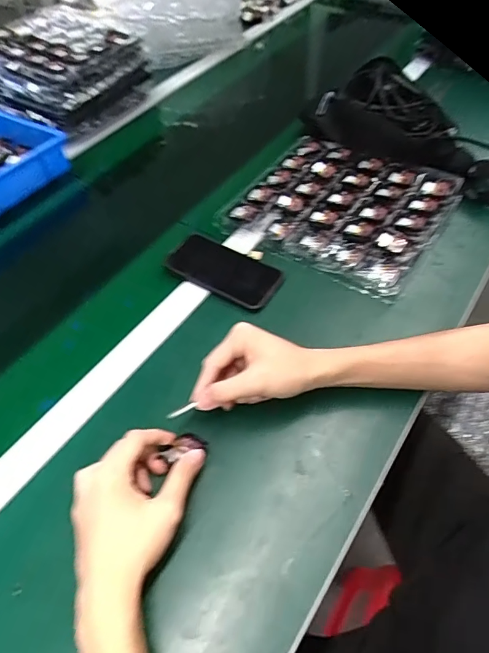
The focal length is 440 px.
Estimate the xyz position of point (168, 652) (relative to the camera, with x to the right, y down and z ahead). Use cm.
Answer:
(-6.3, 27.0, 36.5)

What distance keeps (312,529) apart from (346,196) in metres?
0.463

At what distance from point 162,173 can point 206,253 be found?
577mm

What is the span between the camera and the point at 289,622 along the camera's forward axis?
0.372m

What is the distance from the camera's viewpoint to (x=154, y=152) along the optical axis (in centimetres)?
103.5

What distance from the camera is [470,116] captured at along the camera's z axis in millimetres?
755

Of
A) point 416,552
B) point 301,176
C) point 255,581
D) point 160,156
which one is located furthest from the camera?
point 160,156

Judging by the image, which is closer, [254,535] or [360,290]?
[254,535]

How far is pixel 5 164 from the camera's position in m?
0.758

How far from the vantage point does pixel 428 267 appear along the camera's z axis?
1.943 feet

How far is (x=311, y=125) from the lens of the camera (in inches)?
30.15

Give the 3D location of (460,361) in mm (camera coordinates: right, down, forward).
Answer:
(223, 36, 454)

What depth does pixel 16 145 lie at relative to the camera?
0.831 metres

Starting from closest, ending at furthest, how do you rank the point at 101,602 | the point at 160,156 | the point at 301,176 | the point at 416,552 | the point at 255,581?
1. the point at 101,602
2. the point at 255,581
3. the point at 416,552
4. the point at 301,176
5. the point at 160,156

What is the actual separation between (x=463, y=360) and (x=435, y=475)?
0.228m

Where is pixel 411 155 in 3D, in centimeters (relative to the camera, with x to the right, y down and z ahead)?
(25.6, -26.2, 67.7)

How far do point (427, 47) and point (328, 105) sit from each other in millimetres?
325

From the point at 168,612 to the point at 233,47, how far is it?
1.077 meters

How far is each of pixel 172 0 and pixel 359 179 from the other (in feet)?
2.085

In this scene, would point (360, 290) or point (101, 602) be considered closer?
point (101, 602)

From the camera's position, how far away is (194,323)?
1.857 feet

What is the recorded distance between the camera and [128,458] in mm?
405

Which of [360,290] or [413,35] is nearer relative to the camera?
[360,290]
